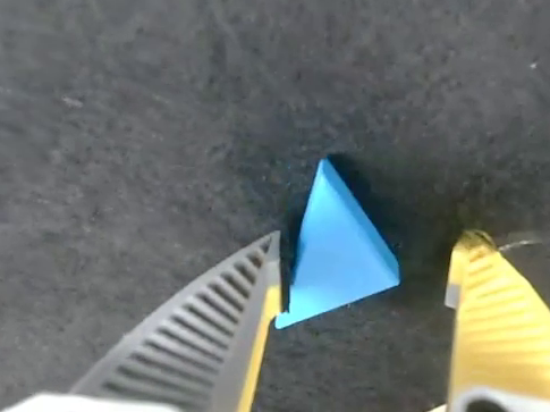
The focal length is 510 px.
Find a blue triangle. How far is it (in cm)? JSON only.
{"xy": [345, 261], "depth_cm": 11.7}
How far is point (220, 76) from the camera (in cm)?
10.3
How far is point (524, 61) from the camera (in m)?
0.097
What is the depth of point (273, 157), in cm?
11.3
